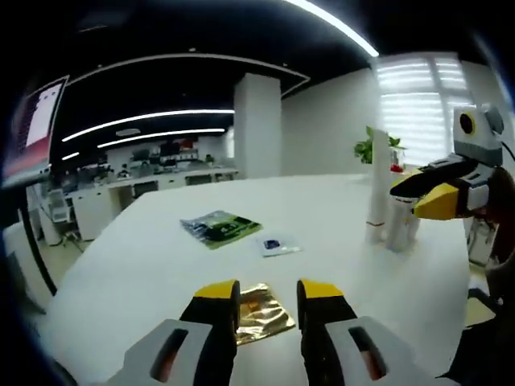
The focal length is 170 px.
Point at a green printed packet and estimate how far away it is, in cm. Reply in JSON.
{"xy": [219, 227], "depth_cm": 33.9}
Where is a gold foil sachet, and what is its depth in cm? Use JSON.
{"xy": [261, 315], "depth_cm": 13.2}
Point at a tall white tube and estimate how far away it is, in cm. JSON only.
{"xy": [379, 183], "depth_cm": 22.4}
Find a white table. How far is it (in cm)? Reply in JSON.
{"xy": [145, 265], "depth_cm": 19.6}
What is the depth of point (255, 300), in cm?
15.2
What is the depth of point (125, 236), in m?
0.278
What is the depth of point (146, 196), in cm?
71.8
